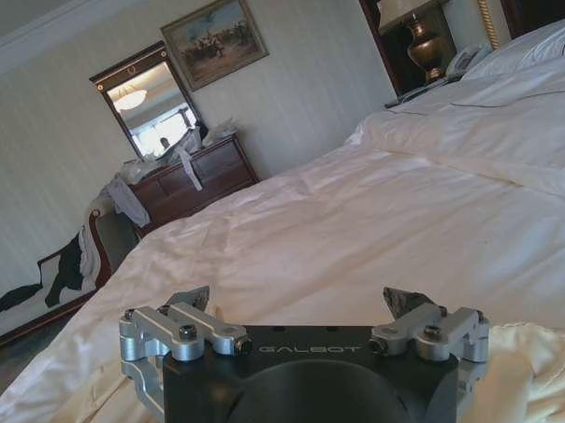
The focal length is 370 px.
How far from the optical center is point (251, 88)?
11.444ft

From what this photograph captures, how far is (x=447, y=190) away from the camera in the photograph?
2.058ft

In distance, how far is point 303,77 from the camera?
3506 millimetres

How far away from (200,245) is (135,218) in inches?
88.06

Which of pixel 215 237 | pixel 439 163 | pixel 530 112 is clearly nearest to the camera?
pixel 530 112

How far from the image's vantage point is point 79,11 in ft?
10.50

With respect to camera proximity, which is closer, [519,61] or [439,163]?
[439,163]

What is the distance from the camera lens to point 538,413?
0.24 meters

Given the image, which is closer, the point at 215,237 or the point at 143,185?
the point at 215,237

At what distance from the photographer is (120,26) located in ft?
10.71

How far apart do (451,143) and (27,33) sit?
151.48 inches

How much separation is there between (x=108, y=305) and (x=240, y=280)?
452mm

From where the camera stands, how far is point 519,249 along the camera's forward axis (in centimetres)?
39.1

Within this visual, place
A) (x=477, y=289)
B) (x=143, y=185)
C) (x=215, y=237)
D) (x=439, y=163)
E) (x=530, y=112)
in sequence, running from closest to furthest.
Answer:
(x=477, y=289) < (x=530, y=112) < (x=439, y=163) < (x=215, y=237) < (x=143, y=185)

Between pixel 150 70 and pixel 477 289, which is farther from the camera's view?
pixel 150 70

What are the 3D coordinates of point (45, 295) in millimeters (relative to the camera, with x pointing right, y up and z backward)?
(-2068, -737, -3150)

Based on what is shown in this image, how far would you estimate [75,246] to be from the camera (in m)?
3.17

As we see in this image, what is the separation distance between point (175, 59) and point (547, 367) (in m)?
3.65

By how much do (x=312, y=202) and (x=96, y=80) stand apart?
10.281ft

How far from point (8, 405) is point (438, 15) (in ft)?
8.94

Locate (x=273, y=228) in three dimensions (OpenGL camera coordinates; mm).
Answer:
(-22, -43, -916)

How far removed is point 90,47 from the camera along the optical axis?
3279mm

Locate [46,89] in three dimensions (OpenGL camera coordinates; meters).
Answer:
(-2.176, 1.130, -3.321)
